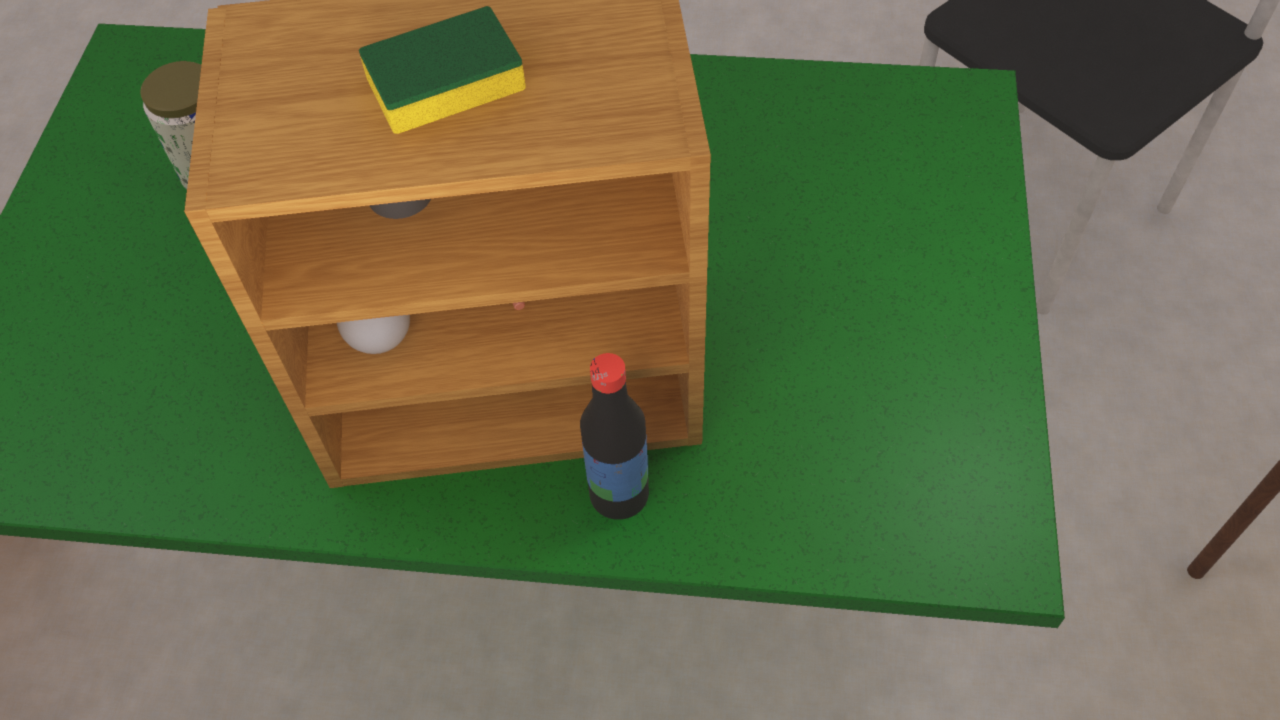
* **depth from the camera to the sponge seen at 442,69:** 90cm
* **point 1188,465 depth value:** 215cm
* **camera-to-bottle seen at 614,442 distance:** 108cm
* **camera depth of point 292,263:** 102cm
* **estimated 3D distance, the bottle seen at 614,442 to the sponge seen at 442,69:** 36cm
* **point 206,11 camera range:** 288cm
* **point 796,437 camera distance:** 125cm
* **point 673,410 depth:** 125cm
